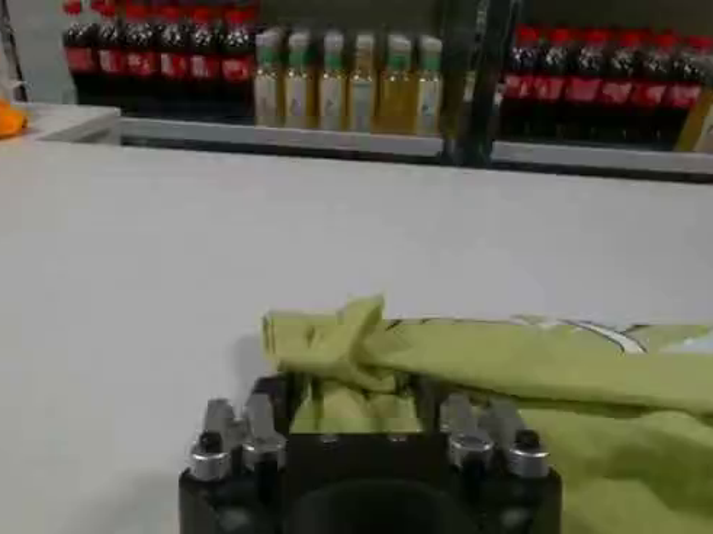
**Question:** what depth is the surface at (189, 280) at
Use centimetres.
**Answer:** Depth: 31.8 centimetres.

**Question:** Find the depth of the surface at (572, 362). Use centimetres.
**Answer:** It's roughly 25.5 centimetres from the lens.

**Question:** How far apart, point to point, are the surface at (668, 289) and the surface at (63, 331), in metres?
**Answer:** My estimate is 0.412 metres.

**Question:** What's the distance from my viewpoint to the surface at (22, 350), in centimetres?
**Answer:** 23.8 centimetres, roughly.

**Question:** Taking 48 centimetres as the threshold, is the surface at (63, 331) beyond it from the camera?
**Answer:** no

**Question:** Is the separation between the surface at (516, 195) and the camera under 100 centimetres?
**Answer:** yes

